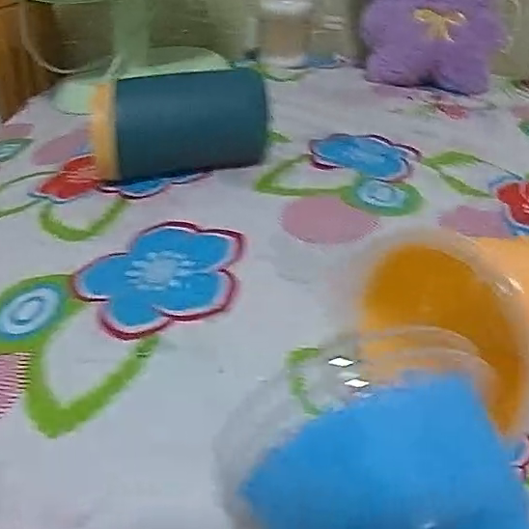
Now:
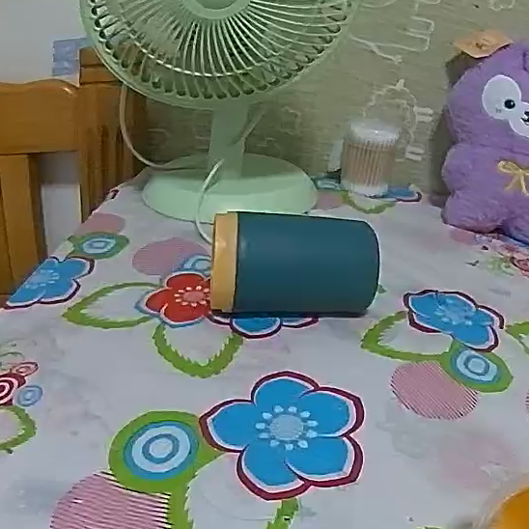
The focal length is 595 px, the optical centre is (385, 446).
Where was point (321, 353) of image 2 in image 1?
[208, 201]
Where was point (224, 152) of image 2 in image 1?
[126, 43]
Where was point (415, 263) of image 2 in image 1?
[328, 115]
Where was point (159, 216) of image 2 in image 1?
[67, 115]
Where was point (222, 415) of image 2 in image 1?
[93, 270]
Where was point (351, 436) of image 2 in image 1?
[228, 269]
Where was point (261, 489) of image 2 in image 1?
[121, 331]
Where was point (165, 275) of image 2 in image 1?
[62, 162]
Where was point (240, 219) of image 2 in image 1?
[118, 85]
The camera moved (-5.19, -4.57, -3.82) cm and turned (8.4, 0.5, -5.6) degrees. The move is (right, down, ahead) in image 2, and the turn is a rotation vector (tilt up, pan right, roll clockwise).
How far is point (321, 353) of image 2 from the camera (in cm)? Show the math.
Match in image 1: (208, 201)
Lens distortion: too large to triangulate
Estimated depth: about 36.2 cm
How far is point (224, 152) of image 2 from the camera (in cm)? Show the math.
Match in image 1: (126, 43)
Lens distortion: too large to triangulate
Estimated depth: about 49.5 cm
